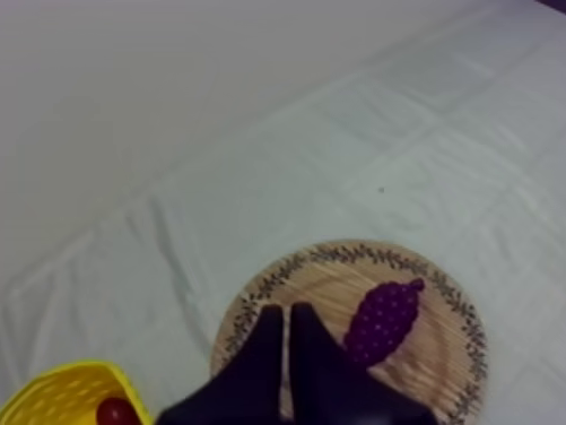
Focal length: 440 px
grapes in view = yes
